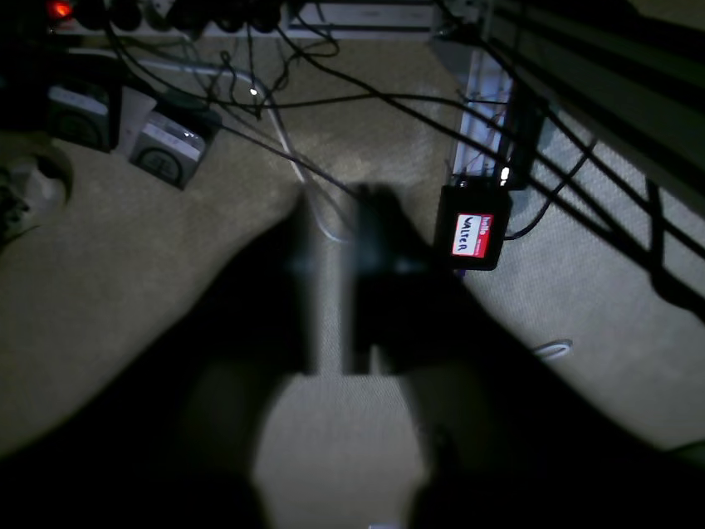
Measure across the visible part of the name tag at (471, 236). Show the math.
Physical span ≈ 7.0 cm
Edges: (469, 257), (475, 213)
Span in pixels = √((475 − 469)² + (257 − 213)²) = 44 px
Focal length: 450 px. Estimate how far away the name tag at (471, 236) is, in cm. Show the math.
Depth = focal length × physical span / span in pixels = 450 × 7.0 / 44 = 71.6 cm
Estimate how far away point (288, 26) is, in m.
0.553
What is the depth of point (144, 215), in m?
0.817
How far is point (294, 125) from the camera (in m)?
0.732
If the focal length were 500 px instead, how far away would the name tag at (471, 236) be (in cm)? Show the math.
Depth = focal length × physical span / span in pixels = 500 × 7.0 / 44 = 79.5 cm
